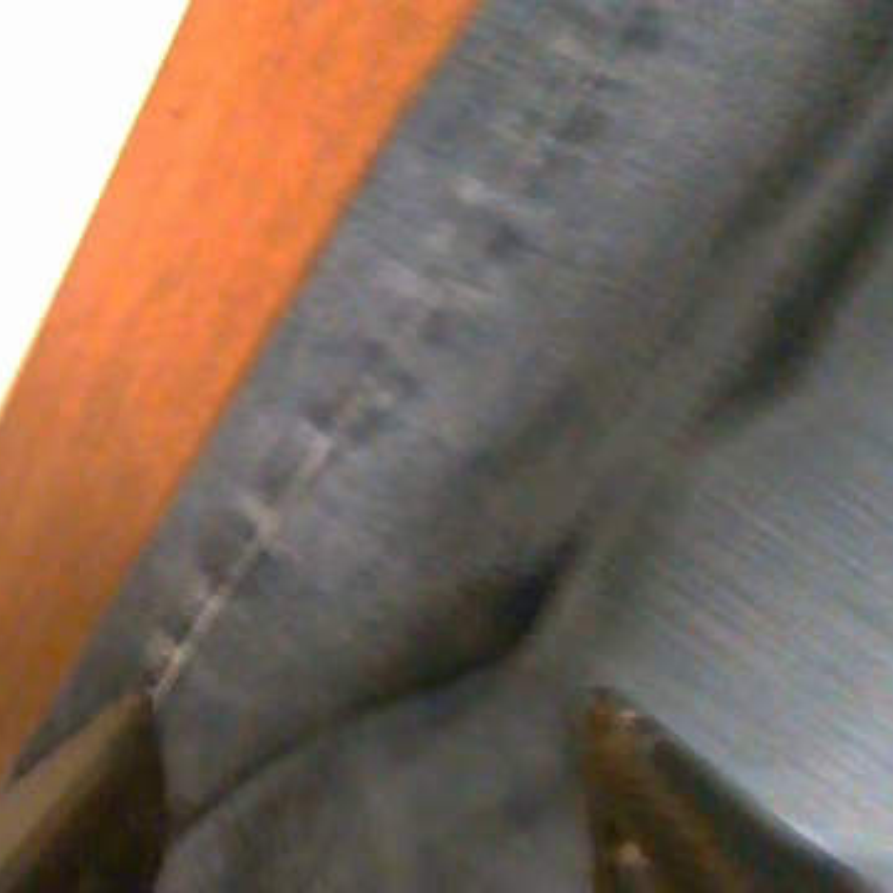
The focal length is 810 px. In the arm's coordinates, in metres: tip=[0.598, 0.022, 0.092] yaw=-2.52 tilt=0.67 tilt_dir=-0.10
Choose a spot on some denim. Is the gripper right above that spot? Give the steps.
Denim: at (775, 373)
Spot straight below the gripper: (595, 589)
Error right in the image ≈ 0.034 m
Error up in the image ≈ 0.048 m
Image right, in the arm's axes = (cos(yaw), sin(yaw)) = (cos(-2.52), sin(-2.52)) = (-0.813, -0.582)
Image up, in the arm's axes = (-sin(yaw), cos(yaw)) = (0.582, -0.813)
Move = error right × image right + error up × image up = 0.034 × (-0.813, -0.582) + 0.048 × (0.582, -0.813) = (0.000, -0.059) m
Target = tip + move = (0.598, 0.022) + (0.000, -0.059) = (0.598, -0.037) m
Distance to move = √(0.000² + (-0.059)²) = 0.059 m
Lined up (within 0.02 m)? 0.059 ≥ 0.02, so no
